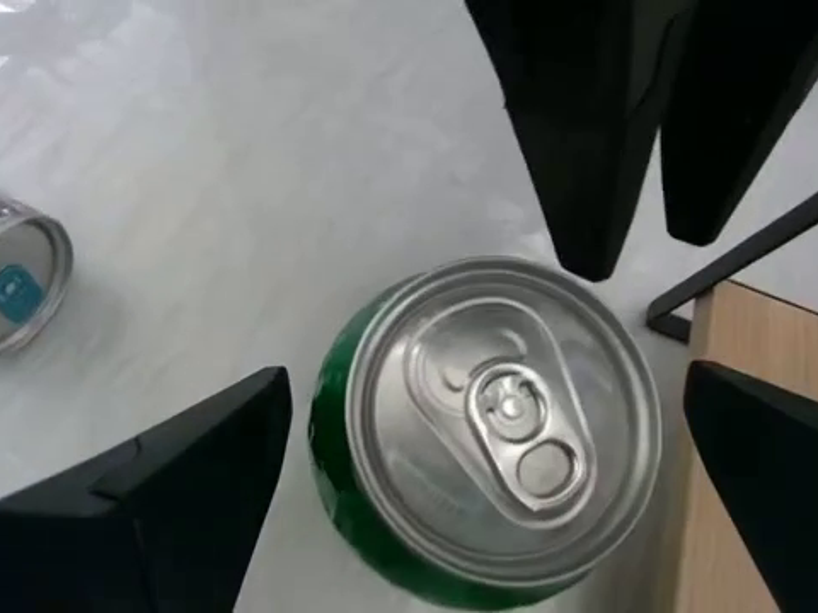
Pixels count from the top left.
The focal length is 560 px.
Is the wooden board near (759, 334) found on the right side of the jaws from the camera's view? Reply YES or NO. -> YES
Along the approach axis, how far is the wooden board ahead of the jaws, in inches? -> ~3.4 in
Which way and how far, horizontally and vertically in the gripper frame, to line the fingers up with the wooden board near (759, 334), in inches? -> 4.2 in to the right; 0.9 in down
